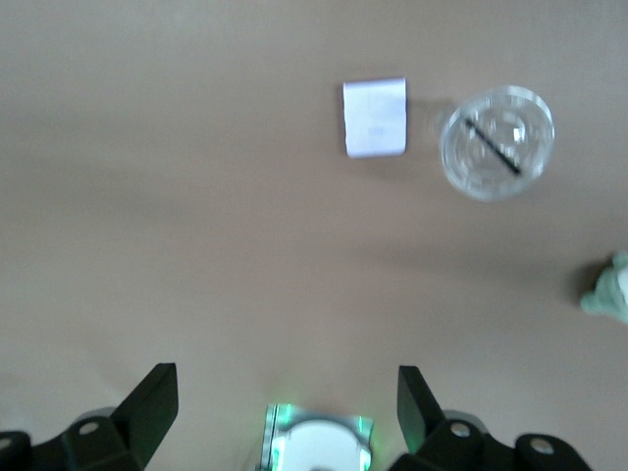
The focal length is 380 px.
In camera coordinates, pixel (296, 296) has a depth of 589 millimetres.
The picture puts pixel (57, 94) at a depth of 493 millimetres.
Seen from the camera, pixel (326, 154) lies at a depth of 498 millimetres.
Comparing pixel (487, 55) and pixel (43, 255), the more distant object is pixel (43, 255).
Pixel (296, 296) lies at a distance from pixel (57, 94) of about 428 millimetres.
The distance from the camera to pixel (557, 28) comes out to 421 millimetres.
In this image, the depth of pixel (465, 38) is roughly 433 millimetres.
